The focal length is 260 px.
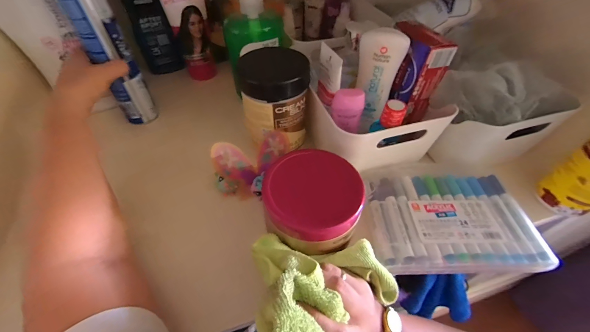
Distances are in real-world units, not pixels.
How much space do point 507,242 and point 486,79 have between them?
0.191 metres

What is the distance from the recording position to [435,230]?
0.293 metres

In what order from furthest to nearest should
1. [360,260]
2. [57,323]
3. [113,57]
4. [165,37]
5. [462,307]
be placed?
1. [165,37]
2. [462,307]
3. [113,57]
4. [360,260]
5. [57,323]

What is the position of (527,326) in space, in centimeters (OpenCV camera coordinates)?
(85.6, 58.9, 95.9)

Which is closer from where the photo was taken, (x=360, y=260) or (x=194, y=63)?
(x=360, y=260)

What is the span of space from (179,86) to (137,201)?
0.267 m

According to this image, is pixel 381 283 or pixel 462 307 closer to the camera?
pixel 381 283

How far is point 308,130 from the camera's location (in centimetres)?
41.8

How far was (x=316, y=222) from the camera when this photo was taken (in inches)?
10.38

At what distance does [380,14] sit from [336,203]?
1.263 feet

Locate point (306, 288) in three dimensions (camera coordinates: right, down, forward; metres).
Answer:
(0.009, 0.091, 0.194)

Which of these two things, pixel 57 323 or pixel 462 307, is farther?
pixel 462 307

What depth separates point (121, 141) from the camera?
40.7 cm

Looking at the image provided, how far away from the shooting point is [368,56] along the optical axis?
33.0cm

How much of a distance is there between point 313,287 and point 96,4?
0.418m

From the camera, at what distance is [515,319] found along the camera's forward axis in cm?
99.1

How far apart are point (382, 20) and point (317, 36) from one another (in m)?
0.184

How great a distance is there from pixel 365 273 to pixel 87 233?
10.25 inches

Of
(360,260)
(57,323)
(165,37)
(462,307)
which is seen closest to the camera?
(57,323)

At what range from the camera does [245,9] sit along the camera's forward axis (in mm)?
404

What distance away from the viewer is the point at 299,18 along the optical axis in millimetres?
611

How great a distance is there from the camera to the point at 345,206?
0.904 feet

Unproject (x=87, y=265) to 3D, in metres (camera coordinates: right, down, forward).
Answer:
(-0.173, 0.082, 0.217)
